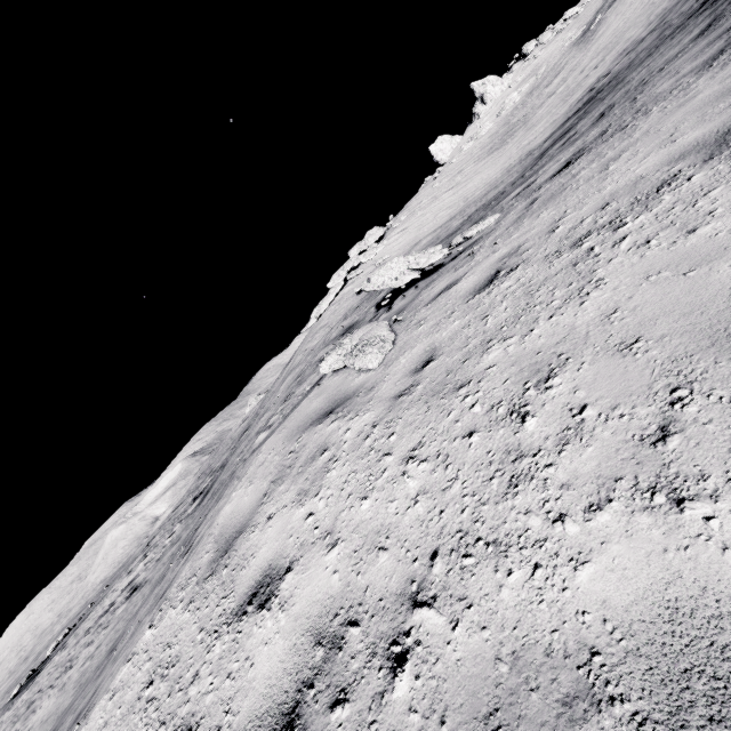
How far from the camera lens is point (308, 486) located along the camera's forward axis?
131 inches

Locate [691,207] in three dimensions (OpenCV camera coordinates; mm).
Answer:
(2213, -1074, 2480)

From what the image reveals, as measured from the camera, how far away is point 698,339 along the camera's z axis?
1.60 meters

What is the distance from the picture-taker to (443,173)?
30.1 meters

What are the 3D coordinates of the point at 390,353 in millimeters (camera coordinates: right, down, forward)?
(300, -147, 4465)

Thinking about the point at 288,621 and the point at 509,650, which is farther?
the point at 288,621

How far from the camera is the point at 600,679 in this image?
110cm

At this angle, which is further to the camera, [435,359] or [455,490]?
[435,359]

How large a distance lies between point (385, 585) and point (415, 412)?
4.06 feet

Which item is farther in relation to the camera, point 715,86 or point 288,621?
point 715,86

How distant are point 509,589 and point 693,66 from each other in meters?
8.28

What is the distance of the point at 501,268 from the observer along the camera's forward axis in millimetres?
4129

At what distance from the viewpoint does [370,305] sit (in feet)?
32.8

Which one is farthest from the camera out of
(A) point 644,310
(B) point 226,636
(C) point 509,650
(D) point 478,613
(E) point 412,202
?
(E) point 412,202

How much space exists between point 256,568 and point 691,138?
216 inches

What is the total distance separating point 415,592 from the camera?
1.78m

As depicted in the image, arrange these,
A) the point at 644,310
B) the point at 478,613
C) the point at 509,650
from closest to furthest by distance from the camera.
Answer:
the point at 509,650 → the point at 478,613 → the point at 644,310

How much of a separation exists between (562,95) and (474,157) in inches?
264

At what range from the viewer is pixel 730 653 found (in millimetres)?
955

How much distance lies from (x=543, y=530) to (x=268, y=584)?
2125 millimetres

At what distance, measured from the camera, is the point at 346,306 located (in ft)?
53.4

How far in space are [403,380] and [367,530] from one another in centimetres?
151

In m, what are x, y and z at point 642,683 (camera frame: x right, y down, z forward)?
(0.78, 0.90, 1.03)
